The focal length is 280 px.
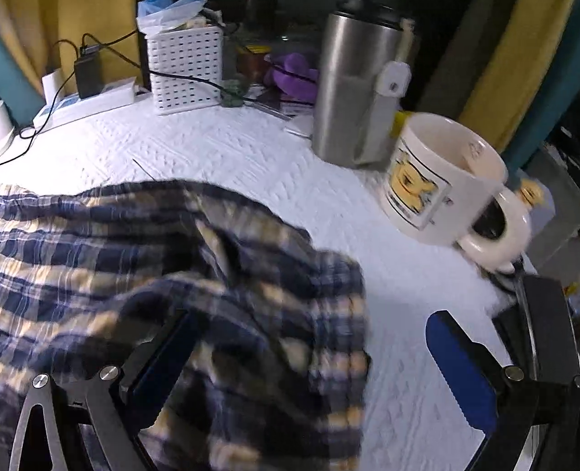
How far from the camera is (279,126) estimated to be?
316 millimetres

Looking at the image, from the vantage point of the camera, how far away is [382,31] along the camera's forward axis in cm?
16.1

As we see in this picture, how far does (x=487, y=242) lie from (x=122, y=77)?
1.774 ft

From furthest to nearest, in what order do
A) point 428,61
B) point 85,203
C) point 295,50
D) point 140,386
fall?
point 428,61, point 295,50, point 85,203, point 140,386

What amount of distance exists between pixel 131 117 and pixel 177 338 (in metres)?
0.36

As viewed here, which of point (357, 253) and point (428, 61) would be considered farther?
point (428, 61)

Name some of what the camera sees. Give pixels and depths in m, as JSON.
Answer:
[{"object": "mug", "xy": [446, 182], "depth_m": 0.176}, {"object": "pants", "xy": [155, 268], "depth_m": 0.151}]

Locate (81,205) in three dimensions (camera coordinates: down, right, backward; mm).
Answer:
(-19, -140, -149)

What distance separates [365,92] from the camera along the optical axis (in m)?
0.20

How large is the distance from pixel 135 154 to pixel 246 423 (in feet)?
0.93

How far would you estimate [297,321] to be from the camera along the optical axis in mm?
124

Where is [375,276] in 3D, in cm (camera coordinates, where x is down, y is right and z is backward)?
(3.1, 6.3, -19.9)

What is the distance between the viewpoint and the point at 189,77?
0.953ft

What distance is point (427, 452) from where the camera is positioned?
117 millimetres

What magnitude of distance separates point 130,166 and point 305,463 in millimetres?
291

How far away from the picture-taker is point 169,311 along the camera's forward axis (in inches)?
5.14

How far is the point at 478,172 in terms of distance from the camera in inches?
8.42

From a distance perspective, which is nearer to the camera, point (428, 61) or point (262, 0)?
point (262, 0)
